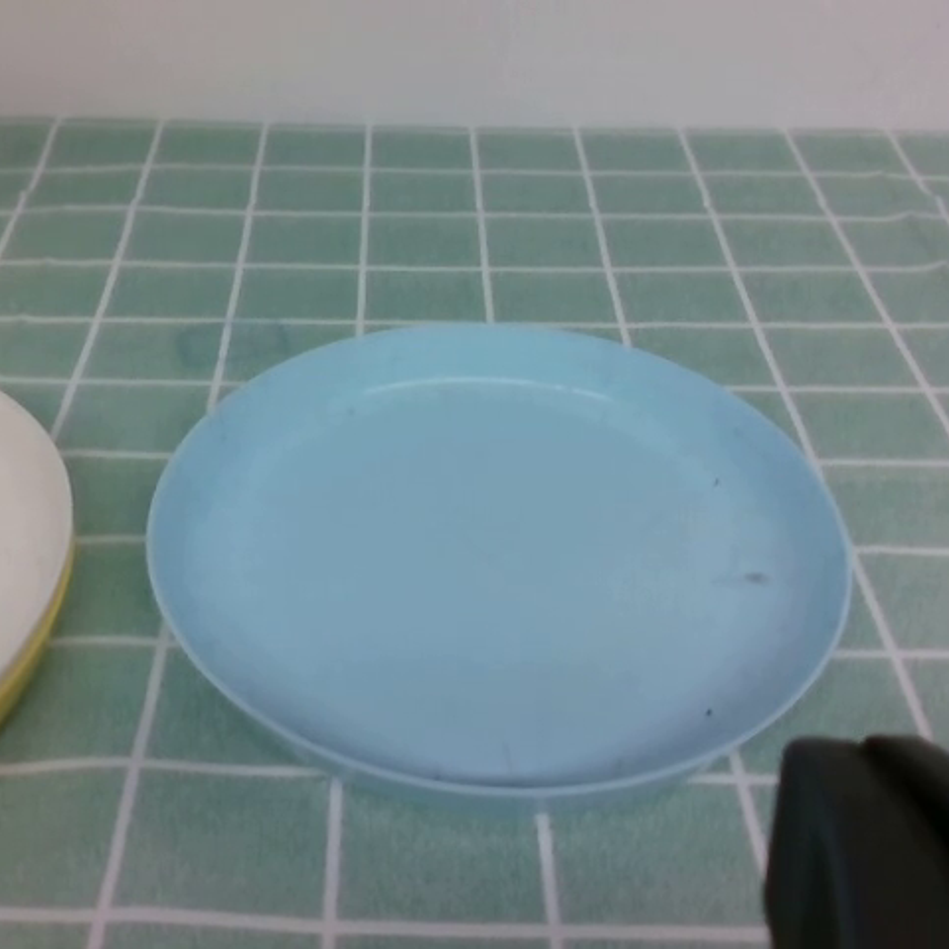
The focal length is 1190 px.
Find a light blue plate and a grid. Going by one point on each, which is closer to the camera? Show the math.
Light blue plate: pixel (501, 564), depth ≈ 33.9 cm
Grid: pixel (119, 271), depth ≈ 45.0 cm
Compare the depths: 33.9 < 45.0
Answer: light blue plate
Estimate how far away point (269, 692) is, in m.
0.301
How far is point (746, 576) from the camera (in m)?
0.336
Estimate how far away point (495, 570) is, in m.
0.337
